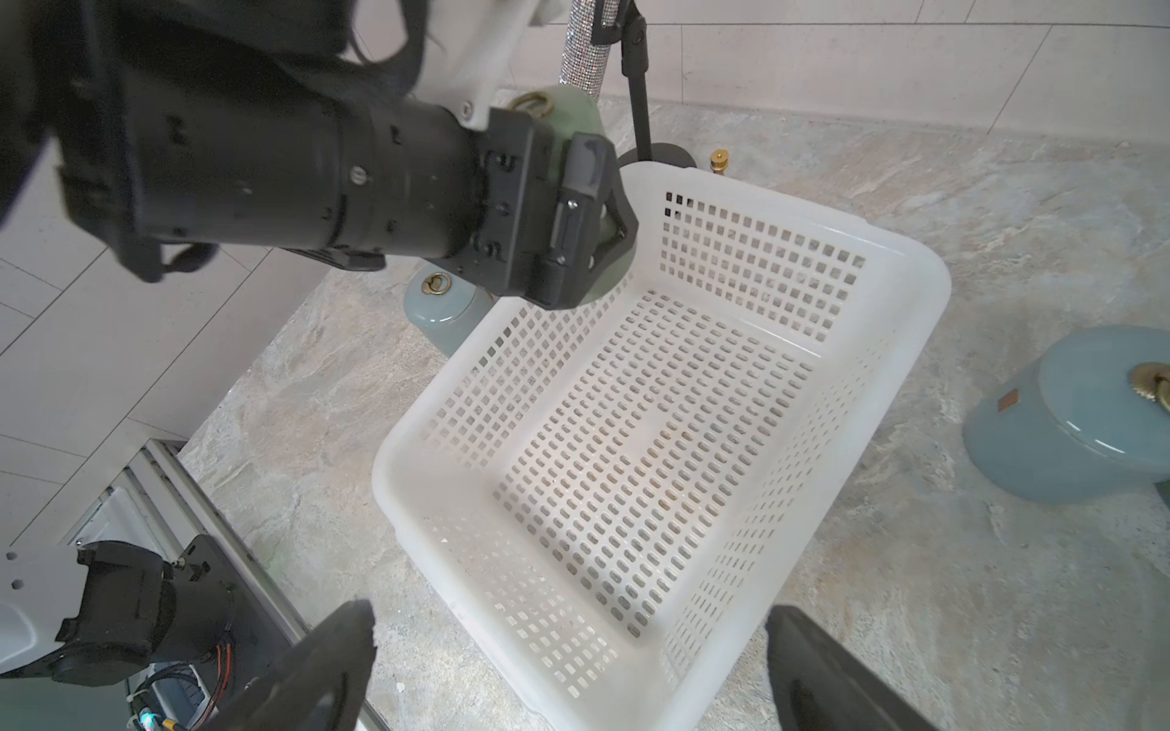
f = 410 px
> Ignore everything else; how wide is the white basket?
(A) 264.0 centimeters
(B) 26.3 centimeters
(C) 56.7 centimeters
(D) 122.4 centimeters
B
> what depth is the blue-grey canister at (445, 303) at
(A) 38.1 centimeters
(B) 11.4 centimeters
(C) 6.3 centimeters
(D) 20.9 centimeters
A
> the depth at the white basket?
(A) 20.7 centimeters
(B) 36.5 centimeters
B
